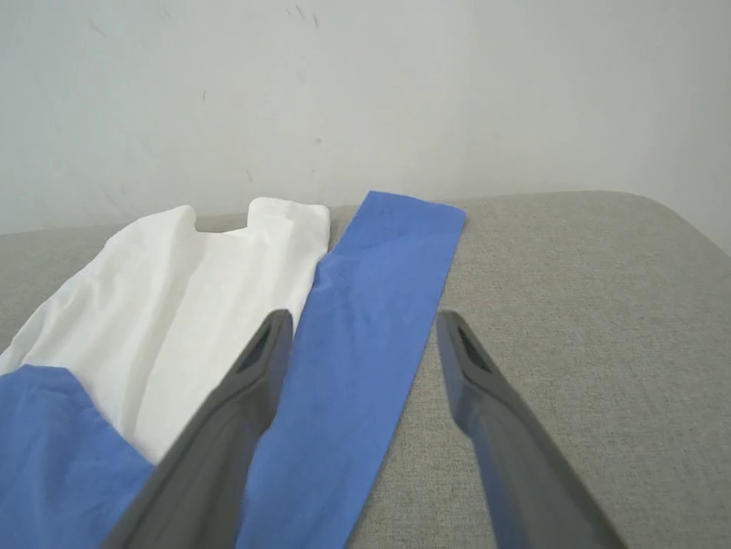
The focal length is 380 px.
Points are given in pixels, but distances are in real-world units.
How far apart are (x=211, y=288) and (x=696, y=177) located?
744 millimetres

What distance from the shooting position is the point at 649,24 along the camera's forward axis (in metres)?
0.46

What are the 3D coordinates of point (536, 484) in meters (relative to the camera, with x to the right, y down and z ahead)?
(0.027, 0.033, 0.059)

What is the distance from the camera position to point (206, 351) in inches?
10.74

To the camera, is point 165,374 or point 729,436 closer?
point 729,436

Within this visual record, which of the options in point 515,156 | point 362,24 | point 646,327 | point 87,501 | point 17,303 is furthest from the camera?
point 515,156

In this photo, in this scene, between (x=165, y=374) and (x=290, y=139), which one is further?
(x=290, y=139)

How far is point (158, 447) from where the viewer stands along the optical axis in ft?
0.74

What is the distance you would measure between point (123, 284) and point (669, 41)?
0.71 meters

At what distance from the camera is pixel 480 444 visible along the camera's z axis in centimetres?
7.4

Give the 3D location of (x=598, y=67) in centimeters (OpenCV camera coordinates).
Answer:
(31.7, -28.2, 49.8)

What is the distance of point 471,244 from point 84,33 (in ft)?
1.96

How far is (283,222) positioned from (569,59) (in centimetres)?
44.6

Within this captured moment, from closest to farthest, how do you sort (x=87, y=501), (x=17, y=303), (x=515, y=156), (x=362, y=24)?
(x=87, y=501), (x=17, y=303), (x=362, y=24), (x=515, y=156)

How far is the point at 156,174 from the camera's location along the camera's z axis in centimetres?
64.6

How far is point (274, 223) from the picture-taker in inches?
14.82

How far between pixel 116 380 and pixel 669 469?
1.149ft

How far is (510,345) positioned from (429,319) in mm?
60

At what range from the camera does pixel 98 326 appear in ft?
1.00

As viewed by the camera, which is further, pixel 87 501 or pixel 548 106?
pixel 548 106

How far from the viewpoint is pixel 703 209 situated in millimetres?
629

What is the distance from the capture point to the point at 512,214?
0.41 meters

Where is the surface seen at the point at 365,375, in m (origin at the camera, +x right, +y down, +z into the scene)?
(-0.001, 0.068, 0.252)
